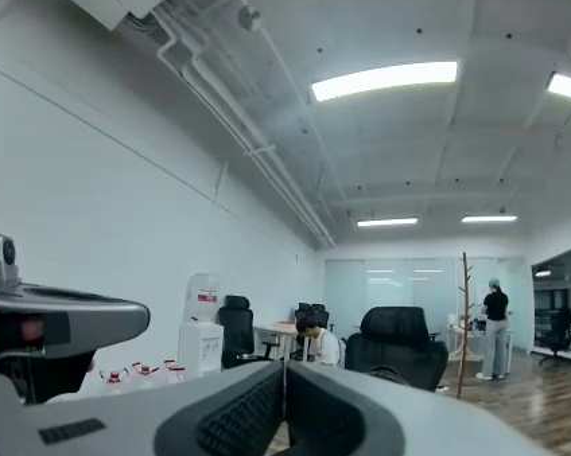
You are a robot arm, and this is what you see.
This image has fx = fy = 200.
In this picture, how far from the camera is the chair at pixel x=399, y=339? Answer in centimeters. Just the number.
78
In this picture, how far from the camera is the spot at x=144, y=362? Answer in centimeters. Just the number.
116
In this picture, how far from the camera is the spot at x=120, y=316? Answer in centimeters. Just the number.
10
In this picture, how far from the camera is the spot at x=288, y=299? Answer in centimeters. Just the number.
358
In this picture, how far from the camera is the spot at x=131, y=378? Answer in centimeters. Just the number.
91
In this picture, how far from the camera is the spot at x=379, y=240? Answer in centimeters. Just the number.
481
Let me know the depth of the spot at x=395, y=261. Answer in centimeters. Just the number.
443
